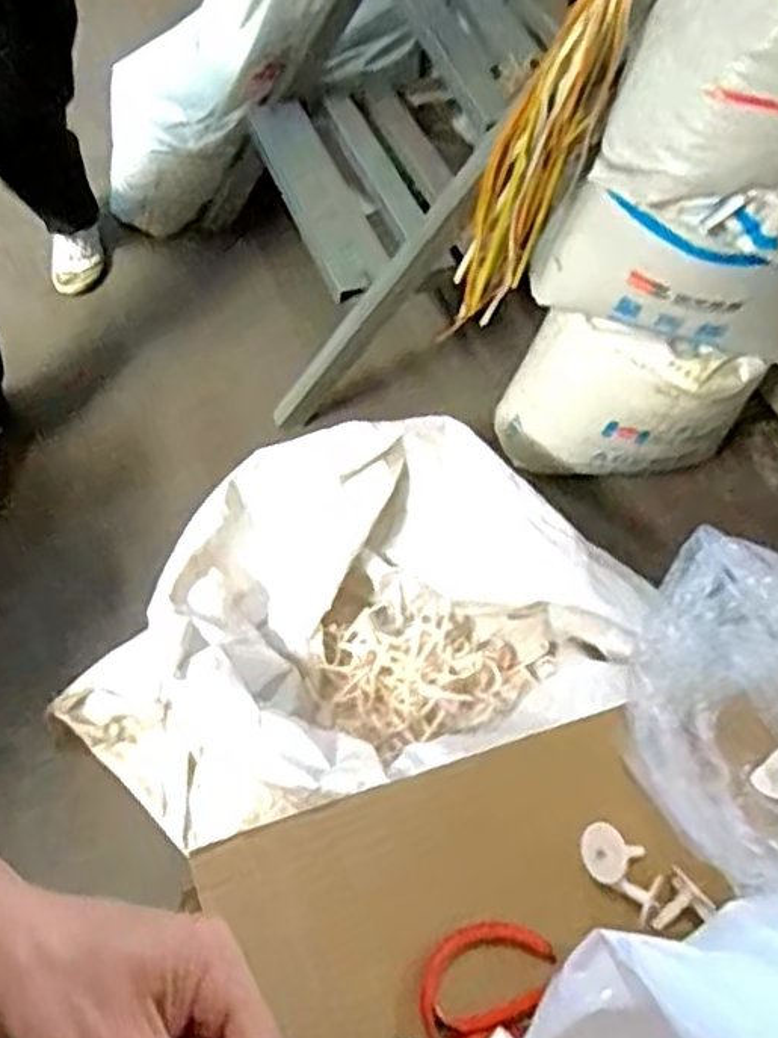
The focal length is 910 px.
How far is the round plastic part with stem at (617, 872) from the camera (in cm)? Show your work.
Edges: (579, 840), (656, 908)
Actual size ≈ 6.5 cm
Apparent size = √((656 − 579)² + (908 − 840)²) = 103 px
Distance = focal length × actual size ÷ apparent size = 910 × 6.5 ÷ 103 = 57.4 cm
